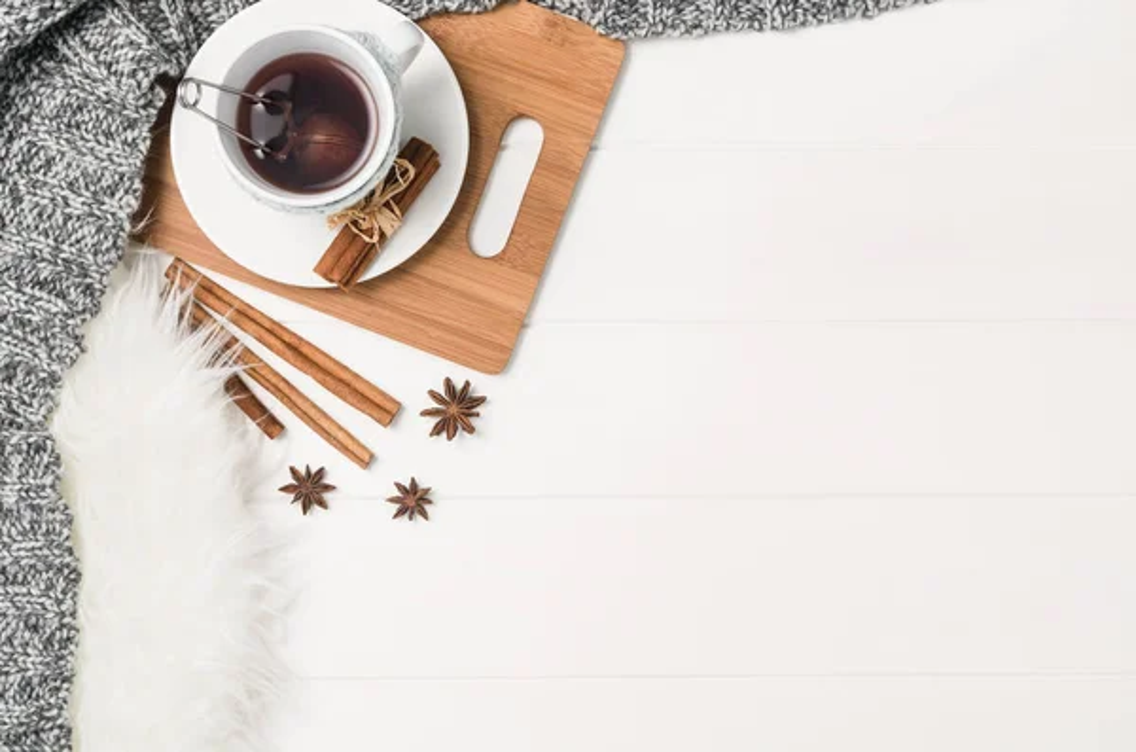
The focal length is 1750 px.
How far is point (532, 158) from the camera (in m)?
0.94
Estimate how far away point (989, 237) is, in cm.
96.0
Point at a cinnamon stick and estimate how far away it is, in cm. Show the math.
Position in the image: (288, 345)
Endpoints: (169, 266), (392, 415)
Size in pixels = sqrt((392 - 169)^2 + (415 - 266)^2) = 268 px
Physical size ≈ 14.3 cm
Distance from the camera = focal length * physical size / size in pixels = 1750 * 14.3 / 268 = 93.4 cm
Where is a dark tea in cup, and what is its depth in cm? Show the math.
Position in the image: (307, 124)
Endpoints: (303, 53), (311, 192)
Size in pixels = sqrt((311 - 303)^2 + (192 - 53)^2) = 139 px
Physical size ≈ 6.8 cm
Distance from the camera = focal length * physical size / size in pixels = 1750 * 6.8 / 139 = 85.6 cm
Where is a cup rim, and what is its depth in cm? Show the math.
Position in the image: (377, 148)
Endpoints: (288, 207), (360, 42)
Size in pixels = sqrt((360 - 288)^2 + (207 - 42)^2) = 180 px
Physical size ≈ 8.7 cm
Distance from the camera = focal length * physical size / size in pixels = 1750 * 8.7 / 180 = 84.6 cm
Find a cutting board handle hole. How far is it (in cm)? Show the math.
Position in the image: (506, 186)
Endpoints: (481, 256), (531, 118)
Size in pixels = sqrt((531 - 481)^2 + (256 - 118)^2) = 147 px
Physical size ≈ 7.8 cm
Distance from the camera = focal length * physical size / size in pixels = 1750 * 7.8 / 147 = 92.9 cm
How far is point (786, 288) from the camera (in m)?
0.96
